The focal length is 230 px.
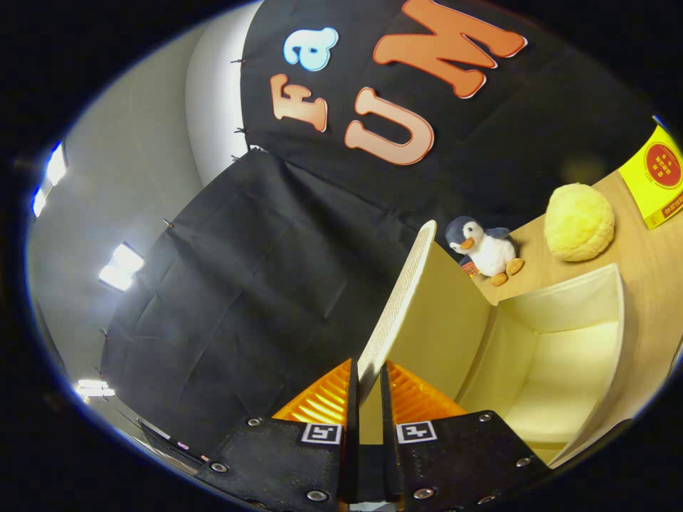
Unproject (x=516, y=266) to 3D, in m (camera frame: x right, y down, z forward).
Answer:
(0.434, 0.025, 0.466)

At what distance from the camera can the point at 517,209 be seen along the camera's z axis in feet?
2.01

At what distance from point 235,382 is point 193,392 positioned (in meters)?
0.23

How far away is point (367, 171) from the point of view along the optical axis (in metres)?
0.91

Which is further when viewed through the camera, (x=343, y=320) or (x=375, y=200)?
(x=375, y=200)

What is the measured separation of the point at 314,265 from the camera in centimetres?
93.8

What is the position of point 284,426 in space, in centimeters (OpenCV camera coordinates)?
(-2.3, 7.0, 6.1)

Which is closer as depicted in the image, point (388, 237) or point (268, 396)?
point (268, 396)

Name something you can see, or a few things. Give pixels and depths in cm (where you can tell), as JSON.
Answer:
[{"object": "yellow packet", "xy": [659, 178]}, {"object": "small plush penguin", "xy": [487, 249], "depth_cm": 50.7}, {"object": "round yellow plush", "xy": [579, 222]}, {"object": "wooden table", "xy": [658, 257]}, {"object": "cream storage box", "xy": [605, 334]}]

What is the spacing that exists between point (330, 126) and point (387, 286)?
0.79 meters

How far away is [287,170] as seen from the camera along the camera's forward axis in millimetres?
1111

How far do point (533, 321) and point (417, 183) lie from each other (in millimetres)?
707

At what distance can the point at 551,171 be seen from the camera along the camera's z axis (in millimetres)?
405

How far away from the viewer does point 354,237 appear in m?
1.02

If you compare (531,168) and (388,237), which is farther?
(388,237)

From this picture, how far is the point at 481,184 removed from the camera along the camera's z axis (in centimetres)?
63.4

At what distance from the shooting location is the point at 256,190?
1.05 metres

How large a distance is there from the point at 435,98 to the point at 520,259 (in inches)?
21.38
